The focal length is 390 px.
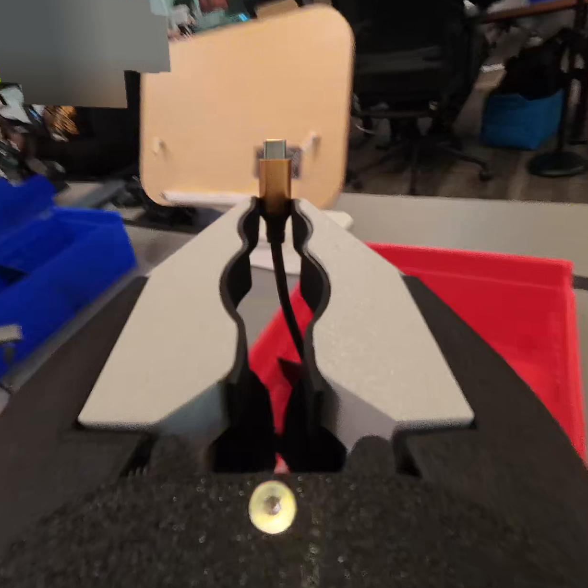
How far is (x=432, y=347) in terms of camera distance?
8.0 centimetres

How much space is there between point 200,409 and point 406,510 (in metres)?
0.04

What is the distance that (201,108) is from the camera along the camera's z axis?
1.647 ft

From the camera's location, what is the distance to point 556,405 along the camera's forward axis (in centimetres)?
27.1

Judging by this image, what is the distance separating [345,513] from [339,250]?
0.211 ft

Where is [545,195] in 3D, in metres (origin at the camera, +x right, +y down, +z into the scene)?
(1.092, -0.449, 1.680)

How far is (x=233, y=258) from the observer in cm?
10.0

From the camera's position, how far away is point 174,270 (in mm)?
95

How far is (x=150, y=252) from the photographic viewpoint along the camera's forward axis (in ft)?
2.29

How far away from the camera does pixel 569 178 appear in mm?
1727

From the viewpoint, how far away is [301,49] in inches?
16.32

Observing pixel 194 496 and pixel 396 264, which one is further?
pixel 396 264

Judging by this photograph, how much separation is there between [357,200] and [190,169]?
29.9cm

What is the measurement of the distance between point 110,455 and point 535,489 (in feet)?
0.20

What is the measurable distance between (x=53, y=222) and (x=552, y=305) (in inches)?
31.05

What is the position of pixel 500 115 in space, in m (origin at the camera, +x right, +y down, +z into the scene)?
(1.085, -0.953, 1.958)

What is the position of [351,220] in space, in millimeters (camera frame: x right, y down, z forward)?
(93, -127, 622)

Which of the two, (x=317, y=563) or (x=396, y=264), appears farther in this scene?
(x=396, y=264)

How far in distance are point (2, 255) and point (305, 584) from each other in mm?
798

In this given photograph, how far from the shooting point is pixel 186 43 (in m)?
0.49
